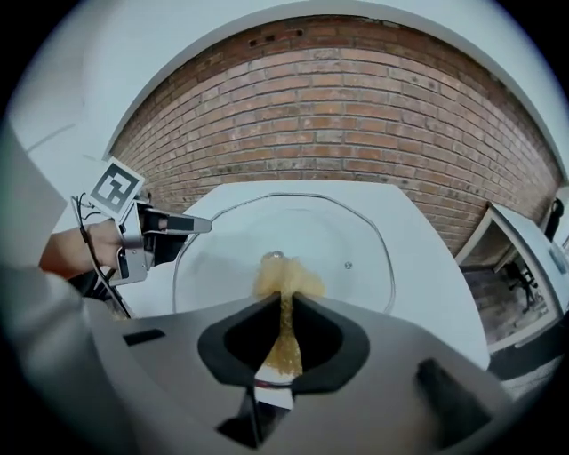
Is the yellow sponge @ (286,281) in excess of 7 cm from the lens? Write 1 for yes and 0 for no.
1

Is the brick wall @ (337,115) in excess of 30 cm from the lens? Write 1 for yes and 0 for no.
1

What's the distance from my viewpoint to the surface at (342,318)?
6.2 cm

How do the surface at (276,115) and the surface at (285,279) compare, which is closer to the camera?
the surface at (285,279)

What's the depth of the surface at (217,311) in this frame?
6.7 cm

Given the surface at (382,279) and the surface at (297,252), return the one farther from the camera.
the surface at (297,252)

What depth does the camera see the surface at (171,287) at?
21.4 cm

